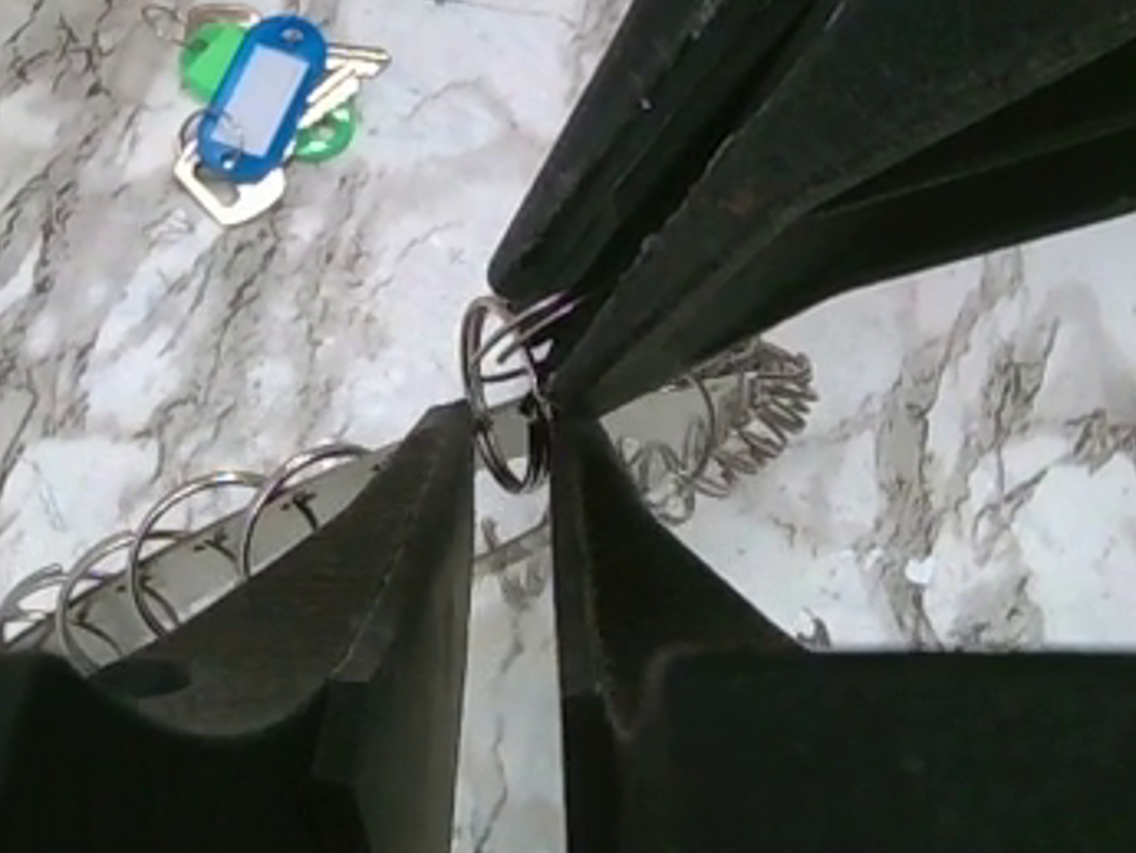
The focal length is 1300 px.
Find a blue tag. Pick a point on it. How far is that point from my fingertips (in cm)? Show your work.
Where the fingertips would meet: at (512, 440), depth ≈ 14.9 cm
Blue tag: at (248, 126), depth ≈ 32.0 cm
Forward = object depth - fingertip depth = 32.0 - 14.9 = 17.1 cm
Right of the fingertips ≈ -7.3 cm
Down from the fingertips ≈ -5.6 cm
Total distance = √(forward² + right² + down²) = √(17.1² + (-7.3)² + (-5.6)²) = 19.4 cm
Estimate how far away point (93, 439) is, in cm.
28.9
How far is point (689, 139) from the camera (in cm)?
11.0
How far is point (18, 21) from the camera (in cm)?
32.7
